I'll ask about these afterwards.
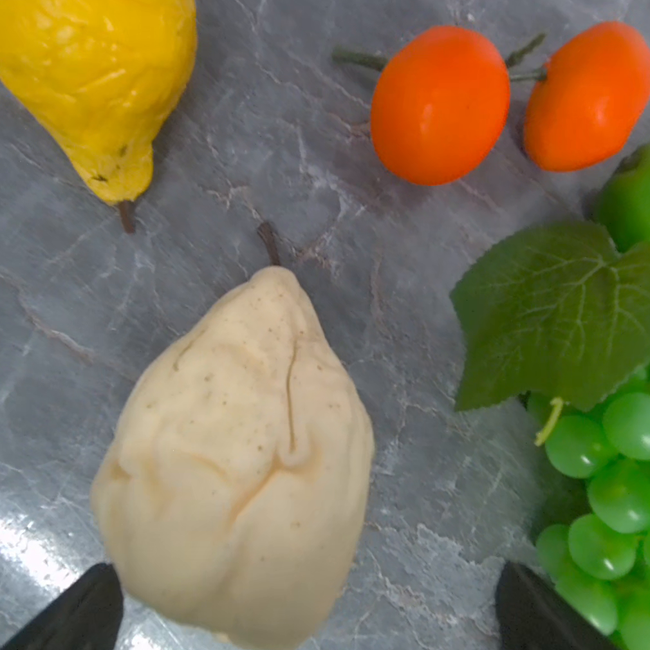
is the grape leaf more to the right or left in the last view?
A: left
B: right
B
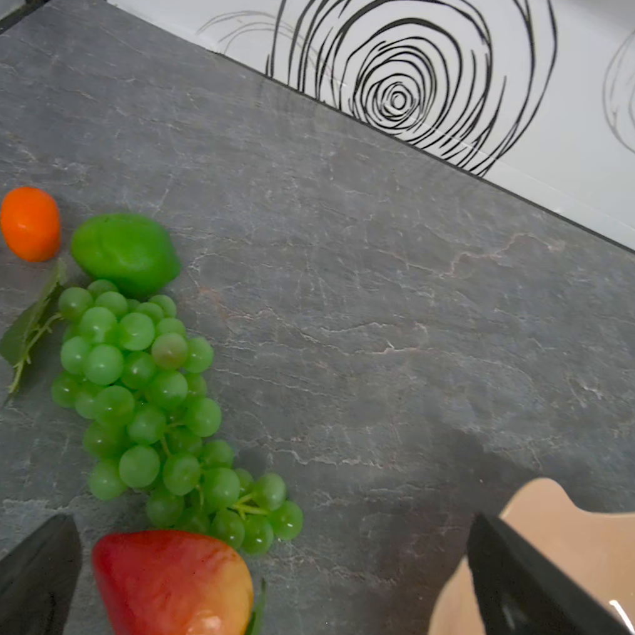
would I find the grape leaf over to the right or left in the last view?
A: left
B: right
A
